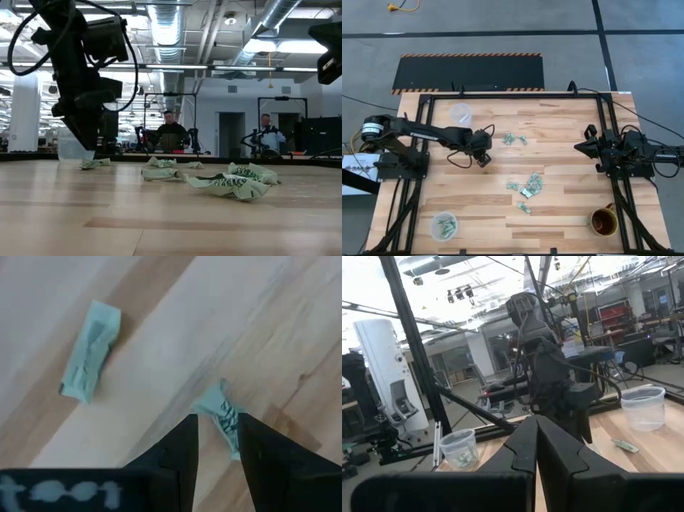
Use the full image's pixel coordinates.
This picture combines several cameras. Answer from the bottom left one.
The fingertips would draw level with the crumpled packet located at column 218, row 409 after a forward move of 3.1 cm.
